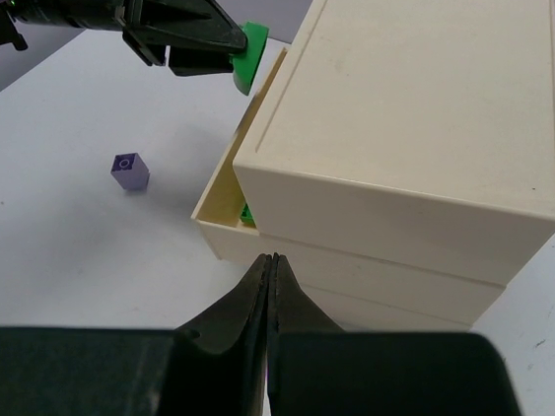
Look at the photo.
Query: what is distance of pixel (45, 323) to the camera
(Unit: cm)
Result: approximately 45.2 cm
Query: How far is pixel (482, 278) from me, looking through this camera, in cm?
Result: approximately 23.7 cm
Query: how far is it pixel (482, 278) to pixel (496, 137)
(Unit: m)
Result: approximately 0.089 m
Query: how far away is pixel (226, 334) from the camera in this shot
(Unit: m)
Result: approximately 0.075 m
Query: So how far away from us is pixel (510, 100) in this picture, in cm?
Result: approximately 21.8 cm
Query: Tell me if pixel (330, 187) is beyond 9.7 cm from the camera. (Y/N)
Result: Y
